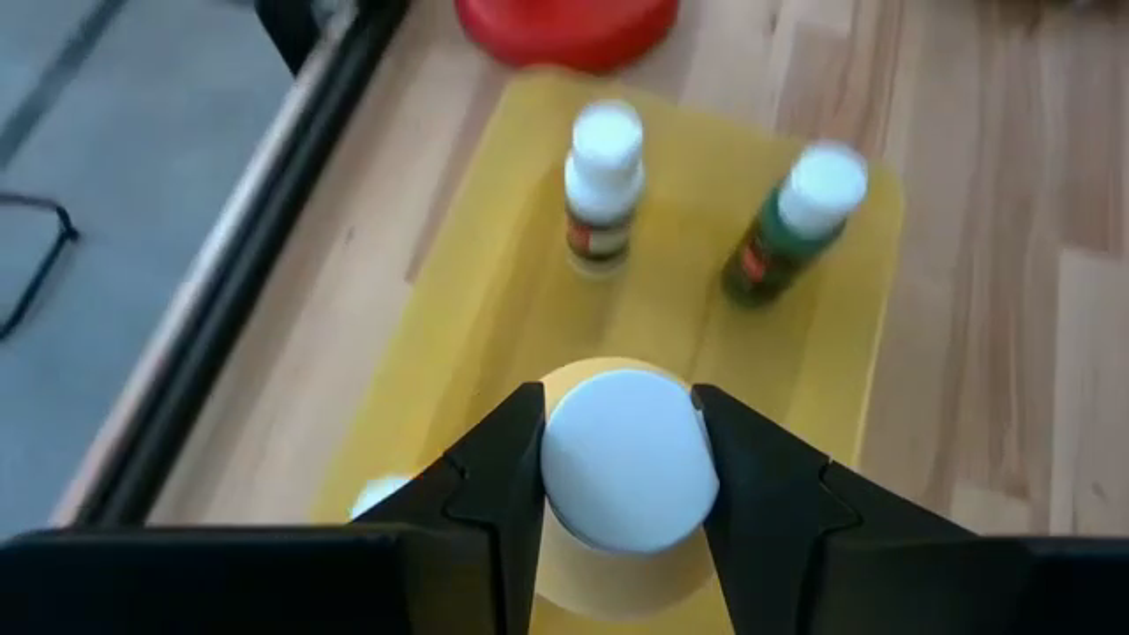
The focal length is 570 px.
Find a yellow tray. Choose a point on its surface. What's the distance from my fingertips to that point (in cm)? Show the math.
Where the fingertips would meet: pixel (621, 423), depth ~ 11.0 cm
Yellow tray: pixel (507, 316), depth ~ 30.1 cm
Forward = object depth - fingertip depth = 30.1 - 11.0 = 19.1 cm
Right of the fingertips ~ -4.2 cm
Down from the fingertips ~ -2.2 cm
Distance = sqrt(forward**2 + right**2 + down**2) = sqrt(19.1**2 + (-4.2)**2 + (-2.2)**2) = 19.7 cm
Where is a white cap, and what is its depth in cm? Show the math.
Pixel: (824, 184)
Edge pixels: (795, 232), (851, 148)
Apparent size = sqrt((851 - 795)**2 + (232 - 148)**2) = 101 px
Actual size ~ 3.6 cm
Depth = focal length * actual size / apparent size = 570 * 3.6 / 101 = 20.3 cm
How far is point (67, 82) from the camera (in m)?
1.378
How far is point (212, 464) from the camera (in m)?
0.277
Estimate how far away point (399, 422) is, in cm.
25.1
